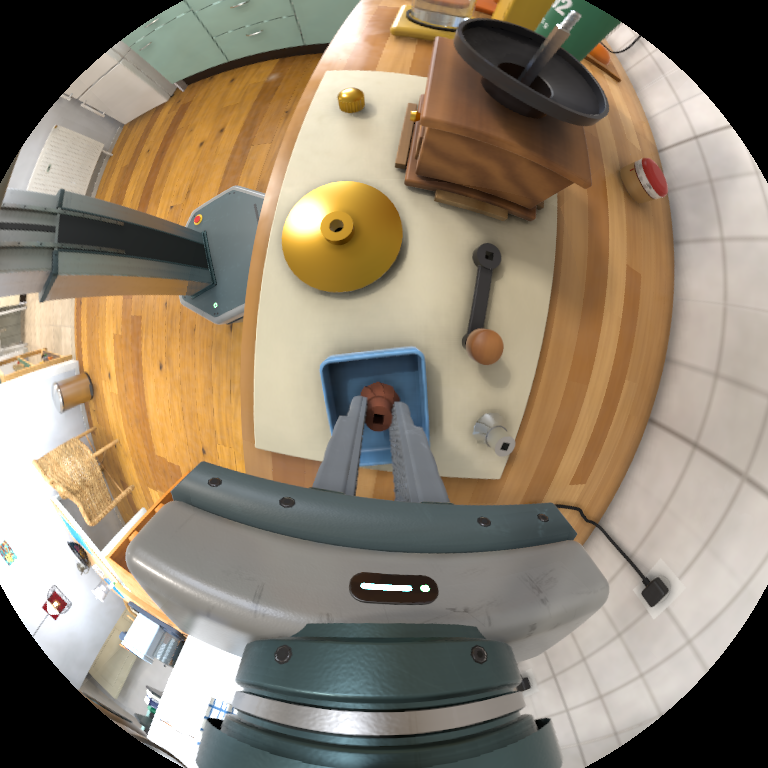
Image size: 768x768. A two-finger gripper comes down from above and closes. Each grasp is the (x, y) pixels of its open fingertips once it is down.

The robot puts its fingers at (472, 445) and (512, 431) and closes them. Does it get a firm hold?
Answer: Yes

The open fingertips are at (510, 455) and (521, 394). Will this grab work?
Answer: No

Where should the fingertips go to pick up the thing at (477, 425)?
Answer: [[488, 459], [493, 397]]

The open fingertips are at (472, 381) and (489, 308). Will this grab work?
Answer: Yes

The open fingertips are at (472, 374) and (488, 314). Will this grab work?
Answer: Yes

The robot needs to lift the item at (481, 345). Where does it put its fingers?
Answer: [[466, 370], [483, 316]]

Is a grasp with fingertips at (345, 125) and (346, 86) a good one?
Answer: Yes

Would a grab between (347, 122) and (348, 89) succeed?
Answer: Yes

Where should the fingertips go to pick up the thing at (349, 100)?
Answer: [[329, 107], [375, 101]]

